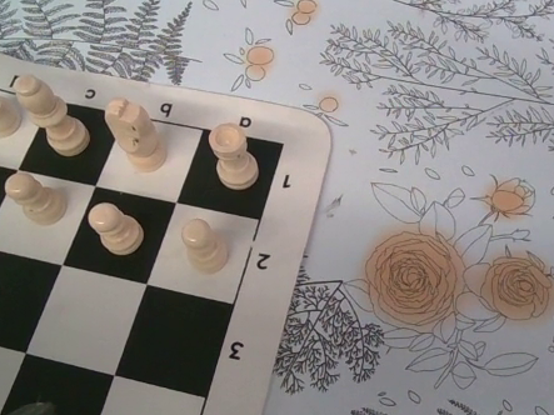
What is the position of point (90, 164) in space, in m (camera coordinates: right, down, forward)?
(-0.082, -0.019, 0.244)

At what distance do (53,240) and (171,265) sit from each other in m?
0.053

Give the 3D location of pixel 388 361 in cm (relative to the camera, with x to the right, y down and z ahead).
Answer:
(4.3, 5.9, 19.9)

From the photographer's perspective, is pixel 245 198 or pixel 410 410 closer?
pixel 410 410

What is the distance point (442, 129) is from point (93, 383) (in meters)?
0.180

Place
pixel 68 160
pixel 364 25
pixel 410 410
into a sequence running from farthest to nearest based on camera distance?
1. pixel 364 25
2. pixel 68 160
3. pixel 410 410

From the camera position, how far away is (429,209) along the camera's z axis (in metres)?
0.224

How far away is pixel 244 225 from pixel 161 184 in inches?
1.64

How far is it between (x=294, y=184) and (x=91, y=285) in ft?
0.306

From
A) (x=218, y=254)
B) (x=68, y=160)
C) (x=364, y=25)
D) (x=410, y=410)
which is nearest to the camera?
(x=410, y=410)

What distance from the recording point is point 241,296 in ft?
0.702

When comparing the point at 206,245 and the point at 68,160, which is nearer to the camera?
the point at 206,245

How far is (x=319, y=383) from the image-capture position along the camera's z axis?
0.651 ft

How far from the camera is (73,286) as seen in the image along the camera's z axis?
0.221 m

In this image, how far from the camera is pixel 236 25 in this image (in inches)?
10.69

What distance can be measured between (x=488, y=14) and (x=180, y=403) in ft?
0.749

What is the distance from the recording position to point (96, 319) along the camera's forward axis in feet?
0.704

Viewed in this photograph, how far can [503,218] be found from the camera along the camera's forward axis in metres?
0.219

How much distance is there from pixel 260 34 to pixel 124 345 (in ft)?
0.520

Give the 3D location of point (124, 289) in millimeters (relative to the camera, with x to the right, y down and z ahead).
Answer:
(-61, 33, 219)

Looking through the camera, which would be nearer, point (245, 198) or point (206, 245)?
point (206, 245)

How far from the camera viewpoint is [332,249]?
0.220 metres

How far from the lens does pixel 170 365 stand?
0.205 meters
